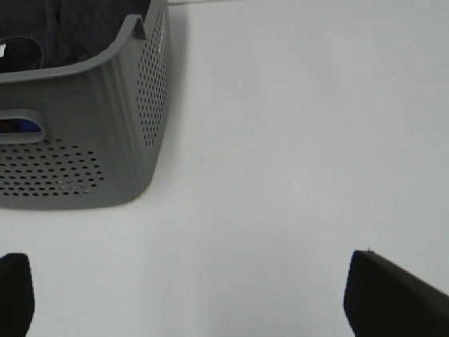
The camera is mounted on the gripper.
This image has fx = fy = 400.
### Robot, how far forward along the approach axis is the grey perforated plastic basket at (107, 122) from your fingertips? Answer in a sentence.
Projected onto the approach axis, the distance from the fingertips to the grey perforated plastic basket at (107, 122) comes to 222 millimeters.

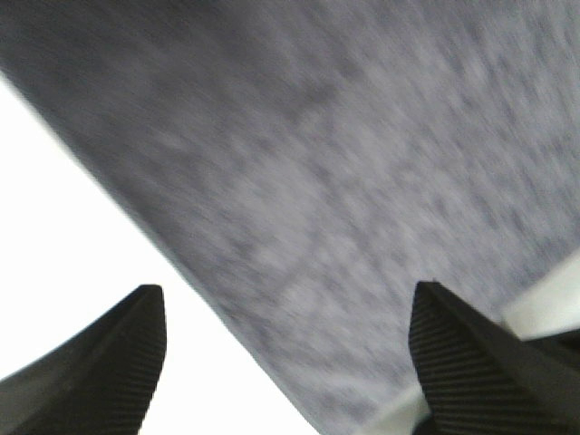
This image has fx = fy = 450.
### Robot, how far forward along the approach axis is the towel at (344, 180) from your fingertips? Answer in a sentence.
Projected onto the approach axis, the distance from the fingertips to the towel at (344, 180) comes to 148 millimeters.

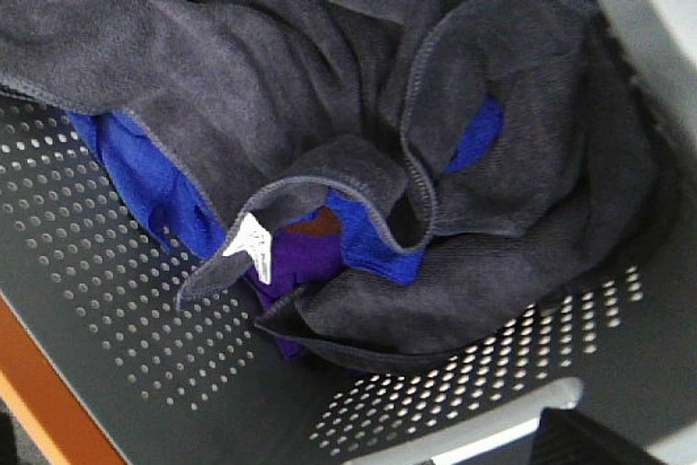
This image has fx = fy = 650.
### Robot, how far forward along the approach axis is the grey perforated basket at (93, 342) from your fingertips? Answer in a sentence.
Projected onto the approach axis, the distance from the fingertips to the grey perforated basket at (93, 342) comes to 187 millimeters.

